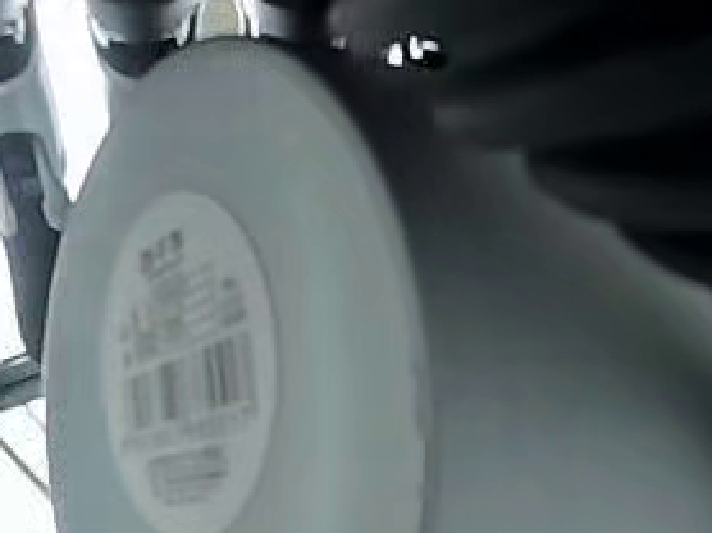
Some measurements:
Given 0.2 m, is the spot at pixel (621, 388) nearer the camera than that?
Yes.

Report the depth value at the spot at pixel (480, 262). In metres, please. Answer in a sentence.
In camera coordinates, the spot at pixel (480, 262) has a depth of 0.073 m.

How far is the spot at pixel (528, 152) from me, looking through this camera, in metres? Answer in a sentence.
From the viewpoint of this photo, the spot at pixel (528, 152) is 0.066 m away.

In the actual world, the spot at pixel (226, 244) is how far from the spot at pixel (124, 503), in metres? Reply in plain English.
Straight-line distance, the spot at pixel (226, 244) to the spot at pixel (124, 503): 0.037 m.

what depth is the spot at pixel (239, 401) at
In metres, please. Answer in a sentence.
The depth of the spot at pixel (239, 401) is 0.081 m.

How far away from the viewer does the spot at pixel (359, 106) sit, in metres? Answer in a sentence.
Relative to the camera, the spot at pixel (359, 106) sits at a depth of 0.076 m.

